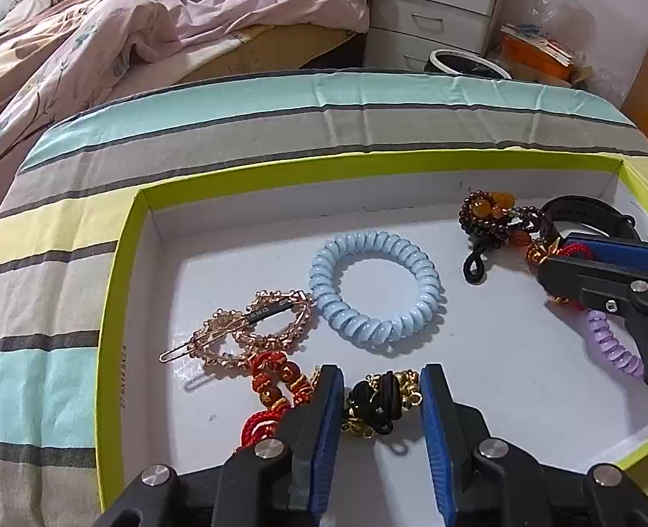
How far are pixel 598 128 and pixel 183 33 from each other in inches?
28.87

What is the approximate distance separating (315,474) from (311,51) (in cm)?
108.2

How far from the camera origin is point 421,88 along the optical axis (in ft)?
0.90

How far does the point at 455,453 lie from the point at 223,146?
20.9 centimetres

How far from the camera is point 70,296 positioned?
15.4 cm

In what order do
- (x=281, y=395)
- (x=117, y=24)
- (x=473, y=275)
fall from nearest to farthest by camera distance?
(x=281, y=395), (x=473, y=275), (x=117, y=24)

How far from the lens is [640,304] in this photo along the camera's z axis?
3.61 inches

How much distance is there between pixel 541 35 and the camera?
109.1 centimetres

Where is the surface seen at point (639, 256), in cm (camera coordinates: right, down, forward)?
(12.6, -0.4, 11.5)

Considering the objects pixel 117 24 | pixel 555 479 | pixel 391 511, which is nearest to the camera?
pixel 555 479

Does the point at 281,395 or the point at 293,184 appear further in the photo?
the point at 293,184

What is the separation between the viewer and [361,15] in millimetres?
950

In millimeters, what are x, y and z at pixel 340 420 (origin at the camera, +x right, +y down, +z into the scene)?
(4, 47, 107)

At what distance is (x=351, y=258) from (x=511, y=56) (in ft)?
4.41

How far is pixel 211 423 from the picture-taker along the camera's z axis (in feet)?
0.40

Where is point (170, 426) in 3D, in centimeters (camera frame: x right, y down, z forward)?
(-5.7, 5.7, 12.0)

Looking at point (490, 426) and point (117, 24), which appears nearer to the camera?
point (490, 426)

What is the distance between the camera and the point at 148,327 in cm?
14.0

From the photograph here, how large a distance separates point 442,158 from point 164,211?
0.13 metres

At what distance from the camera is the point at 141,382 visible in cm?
12.2

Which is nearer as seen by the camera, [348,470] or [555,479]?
[555,479]

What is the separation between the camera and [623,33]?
36.46 inches

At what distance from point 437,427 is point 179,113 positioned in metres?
0.26
